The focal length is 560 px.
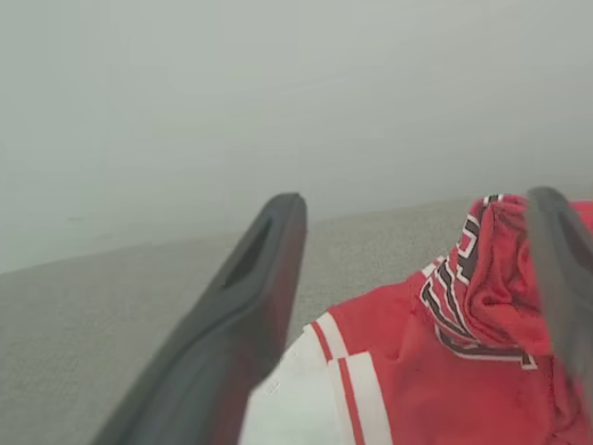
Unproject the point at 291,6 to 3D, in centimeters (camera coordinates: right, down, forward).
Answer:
(-0.7, -22.2, 57.6)

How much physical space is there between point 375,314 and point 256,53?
37.4 centimetres

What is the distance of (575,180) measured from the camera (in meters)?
0.63

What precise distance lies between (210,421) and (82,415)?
29.8 cm

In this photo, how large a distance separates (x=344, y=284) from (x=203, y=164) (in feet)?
1.10

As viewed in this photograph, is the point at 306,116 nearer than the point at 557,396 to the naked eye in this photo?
No

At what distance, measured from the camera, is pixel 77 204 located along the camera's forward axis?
2.365ft

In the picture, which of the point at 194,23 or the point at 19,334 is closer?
the point at 19,334

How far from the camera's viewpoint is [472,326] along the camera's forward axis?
0.24 metres

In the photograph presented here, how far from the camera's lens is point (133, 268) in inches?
18.94

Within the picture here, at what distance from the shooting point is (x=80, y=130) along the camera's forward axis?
2.208 feet

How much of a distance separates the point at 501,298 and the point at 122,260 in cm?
34.4

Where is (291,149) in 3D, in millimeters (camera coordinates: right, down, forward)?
(-5, -84, 654)

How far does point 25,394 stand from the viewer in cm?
37.2

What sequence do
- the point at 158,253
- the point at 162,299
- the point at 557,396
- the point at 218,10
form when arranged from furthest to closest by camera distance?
the point at 218,10, the point at 158,253, the point at 162,299, the point at 557,396

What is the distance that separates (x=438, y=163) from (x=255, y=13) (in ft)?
0.85

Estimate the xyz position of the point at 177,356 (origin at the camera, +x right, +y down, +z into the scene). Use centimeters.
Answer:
(-1.4, 1.7, 7.9)

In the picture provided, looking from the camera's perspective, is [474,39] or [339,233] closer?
[339,233]

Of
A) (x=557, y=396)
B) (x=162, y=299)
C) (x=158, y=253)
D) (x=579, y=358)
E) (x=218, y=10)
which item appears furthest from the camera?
(x=218, y=10)

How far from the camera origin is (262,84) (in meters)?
0.62

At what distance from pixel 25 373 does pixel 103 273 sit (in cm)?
10.9

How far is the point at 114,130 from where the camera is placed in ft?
2.19

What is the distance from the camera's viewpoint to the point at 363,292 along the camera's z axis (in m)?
0.38
